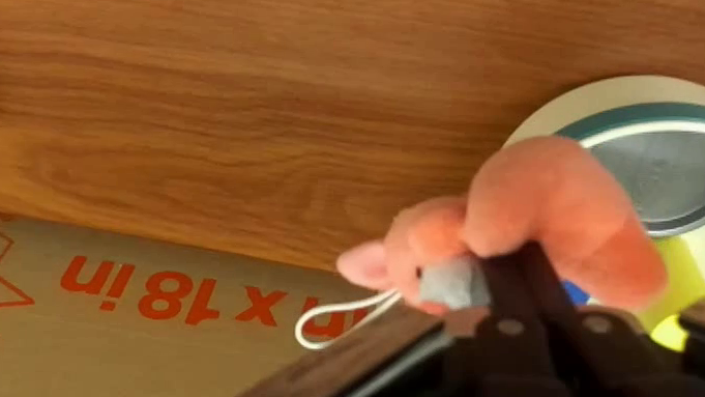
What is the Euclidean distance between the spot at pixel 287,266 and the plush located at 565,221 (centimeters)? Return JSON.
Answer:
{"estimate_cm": 24.5}
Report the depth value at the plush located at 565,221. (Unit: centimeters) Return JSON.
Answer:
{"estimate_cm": 16.4}
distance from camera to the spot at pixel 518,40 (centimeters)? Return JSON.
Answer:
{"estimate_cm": 29.8}
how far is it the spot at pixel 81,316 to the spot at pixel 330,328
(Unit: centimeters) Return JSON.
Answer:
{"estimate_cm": 11.9}
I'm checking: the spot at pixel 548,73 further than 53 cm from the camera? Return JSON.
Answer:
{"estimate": false}
